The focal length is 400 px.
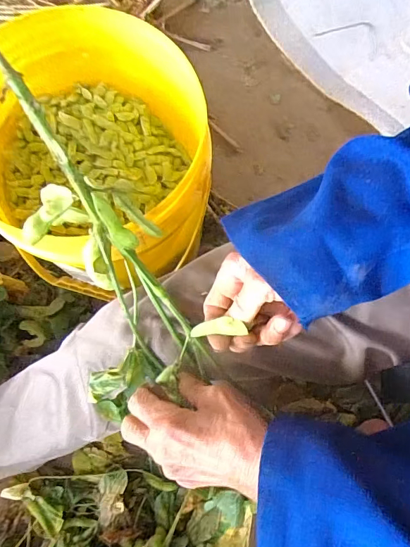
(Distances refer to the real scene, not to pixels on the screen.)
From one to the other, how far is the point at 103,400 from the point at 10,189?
29.3 cm

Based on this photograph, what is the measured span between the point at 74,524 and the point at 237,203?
1.761 ft

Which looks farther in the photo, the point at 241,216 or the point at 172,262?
the point at 172,262

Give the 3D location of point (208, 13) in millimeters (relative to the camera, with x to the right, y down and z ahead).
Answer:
(13, -478, 830)

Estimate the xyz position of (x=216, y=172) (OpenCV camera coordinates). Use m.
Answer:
(0.023, -0.166, 0.710)

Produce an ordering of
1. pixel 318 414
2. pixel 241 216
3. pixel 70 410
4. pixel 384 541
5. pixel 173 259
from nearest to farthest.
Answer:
pixel 384 541
pixel 241 216
pixel 70 410
pixel 173 259
pixel 318 414

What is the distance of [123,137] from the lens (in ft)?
1.721

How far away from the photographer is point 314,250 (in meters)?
0.271

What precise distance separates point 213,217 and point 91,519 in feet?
1.563

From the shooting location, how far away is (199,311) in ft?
1.157

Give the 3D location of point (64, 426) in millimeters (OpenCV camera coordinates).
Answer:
(-151, 168, 431)

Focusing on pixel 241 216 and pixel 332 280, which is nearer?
pixel 332 280

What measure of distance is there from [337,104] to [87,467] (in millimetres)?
728

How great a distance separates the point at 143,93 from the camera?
546 millimetres

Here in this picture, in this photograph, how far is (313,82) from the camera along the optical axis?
2.521ft

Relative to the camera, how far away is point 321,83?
0.765 m

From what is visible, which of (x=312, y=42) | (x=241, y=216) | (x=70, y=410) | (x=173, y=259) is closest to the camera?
(x=241, y=216)

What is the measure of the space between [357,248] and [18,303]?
52.1cm

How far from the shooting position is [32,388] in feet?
1.421

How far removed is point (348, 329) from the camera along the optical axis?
0.325 m

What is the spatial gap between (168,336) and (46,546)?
374 mm

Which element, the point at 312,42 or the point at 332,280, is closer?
the point at 332,280

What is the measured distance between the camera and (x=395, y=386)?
33.8 centimetres
